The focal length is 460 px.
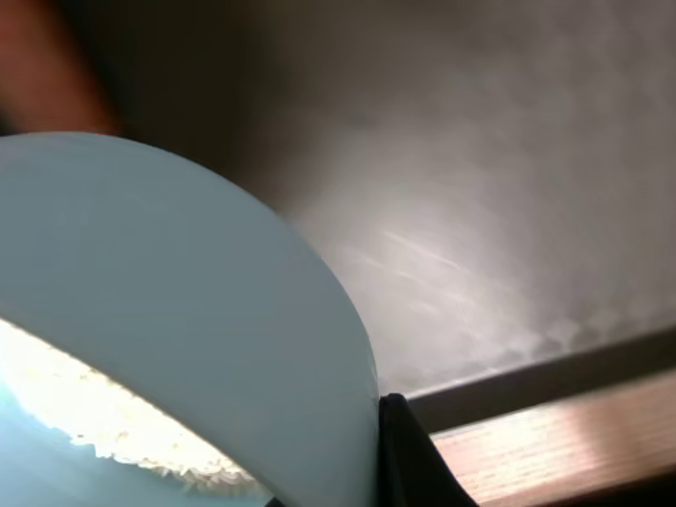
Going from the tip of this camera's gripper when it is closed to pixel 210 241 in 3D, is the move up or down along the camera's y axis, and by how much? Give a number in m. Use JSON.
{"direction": "up", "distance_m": 0.036}

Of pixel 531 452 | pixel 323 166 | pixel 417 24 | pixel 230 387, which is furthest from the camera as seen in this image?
pixel 531 452

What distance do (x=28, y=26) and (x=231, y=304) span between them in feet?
0.386

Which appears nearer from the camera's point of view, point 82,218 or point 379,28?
point 82,218

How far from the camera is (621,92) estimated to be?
14.8 cm

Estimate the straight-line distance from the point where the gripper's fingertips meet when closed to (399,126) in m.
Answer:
0.099

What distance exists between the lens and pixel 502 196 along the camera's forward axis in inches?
6.51

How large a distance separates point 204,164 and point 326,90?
49 millimetres

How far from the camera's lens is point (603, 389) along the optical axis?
189 mm

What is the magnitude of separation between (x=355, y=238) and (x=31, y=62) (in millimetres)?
111

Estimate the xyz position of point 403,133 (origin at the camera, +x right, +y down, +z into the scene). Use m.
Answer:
(0.023, -0.041, 0.156)

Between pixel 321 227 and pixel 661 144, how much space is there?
0.127 m

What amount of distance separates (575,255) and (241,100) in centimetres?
13.8

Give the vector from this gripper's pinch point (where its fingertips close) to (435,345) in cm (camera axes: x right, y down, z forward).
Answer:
(3.7, 0.6, 10.0)

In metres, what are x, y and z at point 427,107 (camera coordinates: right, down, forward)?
(0.030, -0.049, 0.152)

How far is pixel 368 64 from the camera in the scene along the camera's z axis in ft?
0.482

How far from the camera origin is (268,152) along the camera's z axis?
0.160 m

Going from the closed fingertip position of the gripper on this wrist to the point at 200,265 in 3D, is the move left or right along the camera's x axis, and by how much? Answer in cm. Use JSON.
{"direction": "left", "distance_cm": 2.5}

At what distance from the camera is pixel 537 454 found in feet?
0.752

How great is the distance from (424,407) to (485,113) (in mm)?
130

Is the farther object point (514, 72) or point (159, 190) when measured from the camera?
point (514, 72)

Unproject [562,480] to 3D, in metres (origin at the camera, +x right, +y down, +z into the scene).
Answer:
(0.121, 0.123, 0.238)

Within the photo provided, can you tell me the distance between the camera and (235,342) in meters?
0.062

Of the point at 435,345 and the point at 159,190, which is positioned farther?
the point at 435,345

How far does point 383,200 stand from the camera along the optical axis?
16.7 centimetres

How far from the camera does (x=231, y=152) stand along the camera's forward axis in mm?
160

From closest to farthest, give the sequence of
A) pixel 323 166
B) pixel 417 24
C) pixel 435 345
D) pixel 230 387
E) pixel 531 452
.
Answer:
pixel 230 387 < pixel 417 24 < pixel 323 166 < pixel 435 345 < pixel 531 452
